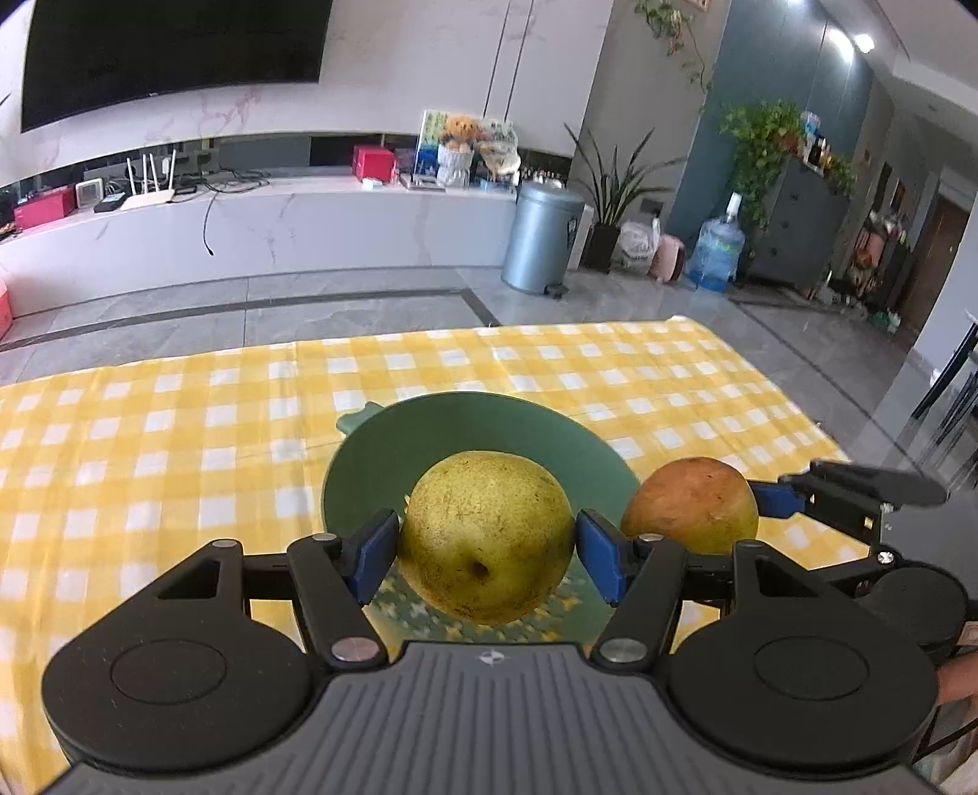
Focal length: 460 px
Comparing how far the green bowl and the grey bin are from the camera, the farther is the grey bin.
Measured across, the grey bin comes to 23.1 cm.
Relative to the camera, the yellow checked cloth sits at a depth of 28.6 cm.
